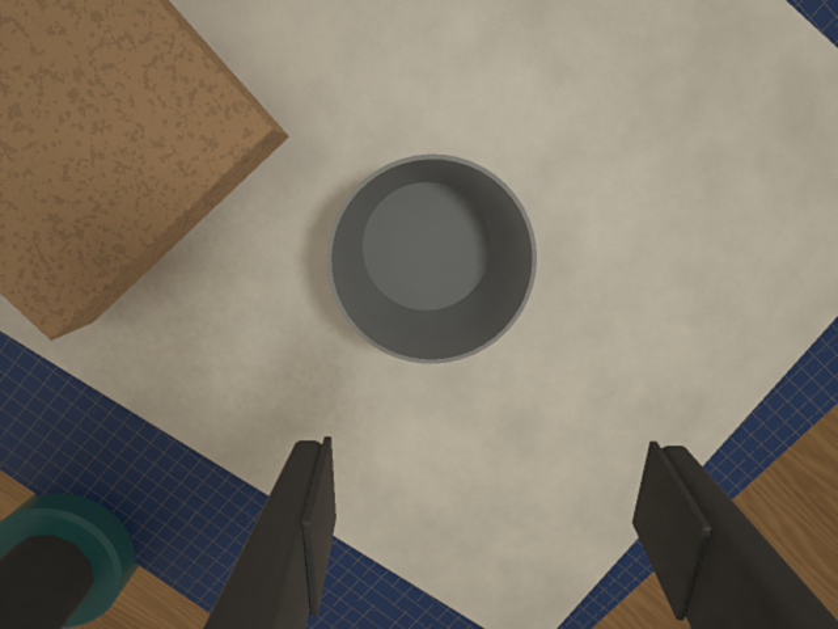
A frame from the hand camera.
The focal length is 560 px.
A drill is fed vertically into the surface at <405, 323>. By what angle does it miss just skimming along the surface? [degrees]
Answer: 12 deg
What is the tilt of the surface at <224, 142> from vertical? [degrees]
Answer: 90 deg
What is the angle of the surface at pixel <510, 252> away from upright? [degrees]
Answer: 9 deg
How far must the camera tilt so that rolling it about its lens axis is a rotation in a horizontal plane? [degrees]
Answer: 13 deg
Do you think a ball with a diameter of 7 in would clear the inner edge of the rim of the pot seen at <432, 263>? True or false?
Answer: false
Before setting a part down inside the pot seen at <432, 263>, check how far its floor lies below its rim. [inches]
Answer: 3 in
